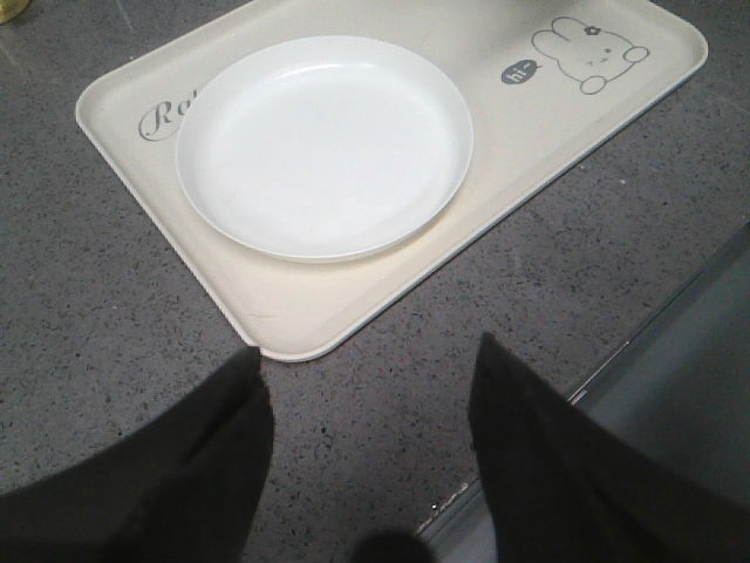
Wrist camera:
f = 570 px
**Question:** check: width of the plate < 80 millimetres? (Y/N)
**Answer:** N

**Question:** Estimate the camera's range to the plate.
**Answer:** That's 376 millimetres.

